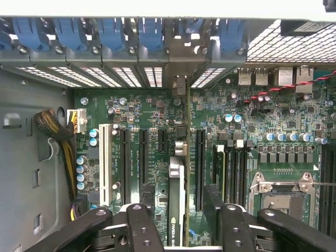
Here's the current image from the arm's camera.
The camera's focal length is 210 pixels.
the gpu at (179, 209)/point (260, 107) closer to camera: gpu at (179, 209)
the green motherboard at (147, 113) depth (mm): 226
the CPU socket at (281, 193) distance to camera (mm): 231
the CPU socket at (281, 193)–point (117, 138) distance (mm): 193
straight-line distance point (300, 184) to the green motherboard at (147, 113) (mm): 187
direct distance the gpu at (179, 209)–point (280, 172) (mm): 136
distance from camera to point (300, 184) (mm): 228
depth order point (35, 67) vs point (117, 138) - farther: point (117, 138)
